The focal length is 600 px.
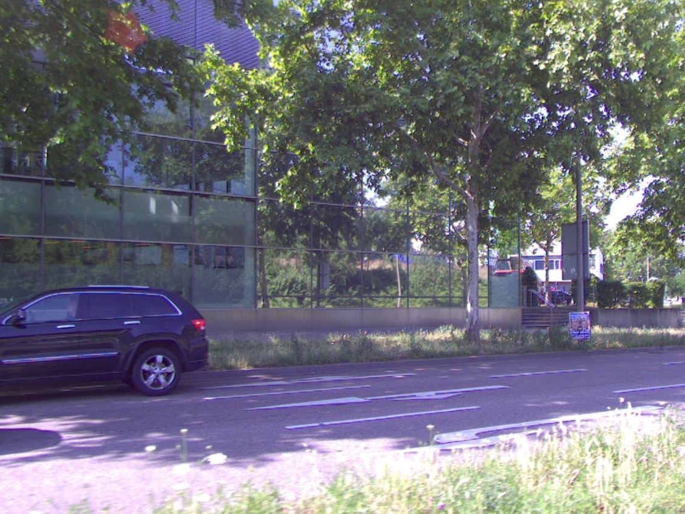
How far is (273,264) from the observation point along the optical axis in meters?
66.4

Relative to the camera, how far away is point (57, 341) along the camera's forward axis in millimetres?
9174

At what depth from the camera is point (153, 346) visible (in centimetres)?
988

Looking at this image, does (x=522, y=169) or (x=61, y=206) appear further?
(x=61, y=206)

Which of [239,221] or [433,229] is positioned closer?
[239,221]

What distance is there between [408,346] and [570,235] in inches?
336

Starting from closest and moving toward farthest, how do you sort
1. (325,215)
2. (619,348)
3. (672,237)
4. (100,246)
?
1. (619,348)
2. (672,237)
3. (325,215)
4. (100,246)

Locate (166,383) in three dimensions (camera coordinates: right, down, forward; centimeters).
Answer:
(-296, 204, 1007)

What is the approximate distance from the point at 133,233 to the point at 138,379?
1404 centimetres

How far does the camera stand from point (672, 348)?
714 inches

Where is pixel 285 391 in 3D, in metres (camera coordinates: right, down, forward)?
(-0.90, 2.05, 9.48)

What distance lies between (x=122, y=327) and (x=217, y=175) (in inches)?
918

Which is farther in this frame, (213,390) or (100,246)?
(100,246)

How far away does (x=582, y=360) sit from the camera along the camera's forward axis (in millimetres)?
14230

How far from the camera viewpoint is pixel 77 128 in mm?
12006

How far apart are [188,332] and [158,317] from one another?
568 mm

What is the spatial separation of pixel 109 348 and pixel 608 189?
22.9 metres

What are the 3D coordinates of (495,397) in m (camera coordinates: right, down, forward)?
(2.17, 1.92, 8.47)

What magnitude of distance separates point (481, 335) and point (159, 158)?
17.9 metres

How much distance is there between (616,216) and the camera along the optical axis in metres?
26.5

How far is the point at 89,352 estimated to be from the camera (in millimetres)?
9416

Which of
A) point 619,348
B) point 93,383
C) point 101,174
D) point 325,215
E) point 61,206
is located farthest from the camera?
point 325,215

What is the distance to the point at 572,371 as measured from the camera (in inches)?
472
